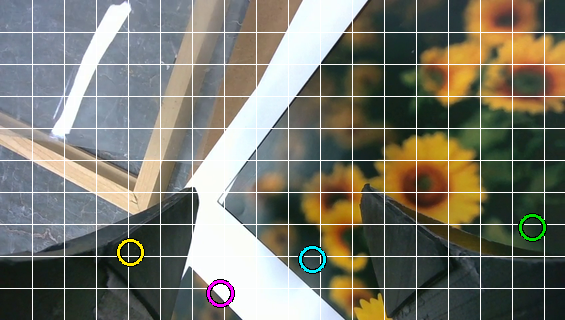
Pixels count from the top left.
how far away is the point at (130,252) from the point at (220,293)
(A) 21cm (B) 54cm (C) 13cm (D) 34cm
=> (C)
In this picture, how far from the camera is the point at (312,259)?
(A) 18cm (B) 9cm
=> (A)
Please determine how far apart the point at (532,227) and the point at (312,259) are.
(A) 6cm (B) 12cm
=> (B)
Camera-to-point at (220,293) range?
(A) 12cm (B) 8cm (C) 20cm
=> (C)
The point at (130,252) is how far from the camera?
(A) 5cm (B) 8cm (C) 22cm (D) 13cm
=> (B)
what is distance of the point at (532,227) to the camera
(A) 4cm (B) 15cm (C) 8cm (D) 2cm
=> (B)
